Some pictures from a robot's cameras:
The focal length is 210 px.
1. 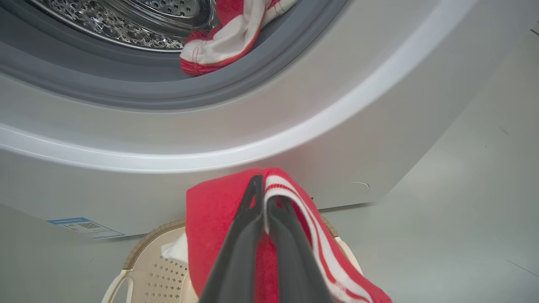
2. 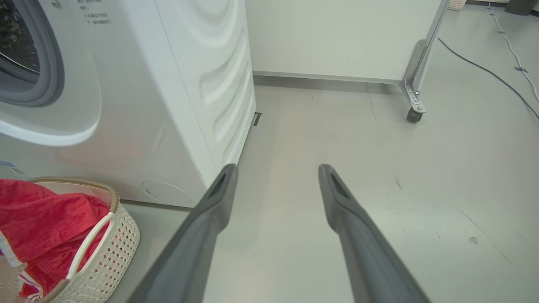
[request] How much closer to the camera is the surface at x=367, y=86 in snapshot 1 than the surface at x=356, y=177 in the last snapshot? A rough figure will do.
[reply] 39 cm.
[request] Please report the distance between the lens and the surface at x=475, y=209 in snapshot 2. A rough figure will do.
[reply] Around 50 cm.
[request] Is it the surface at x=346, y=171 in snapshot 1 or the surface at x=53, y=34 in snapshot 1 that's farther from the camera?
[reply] The surface at x=346, y=171 in snapshot 1.
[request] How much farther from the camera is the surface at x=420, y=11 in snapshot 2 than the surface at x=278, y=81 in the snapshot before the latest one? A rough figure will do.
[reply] 43 cm.
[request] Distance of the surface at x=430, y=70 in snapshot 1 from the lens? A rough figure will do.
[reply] Around 17 cm.
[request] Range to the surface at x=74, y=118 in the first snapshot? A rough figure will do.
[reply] Around 18 cm.
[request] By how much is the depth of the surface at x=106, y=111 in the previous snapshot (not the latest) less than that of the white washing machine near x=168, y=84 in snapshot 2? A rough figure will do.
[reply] 8 cm.
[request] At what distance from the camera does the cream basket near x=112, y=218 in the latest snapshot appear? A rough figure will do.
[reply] Around 36 cm.
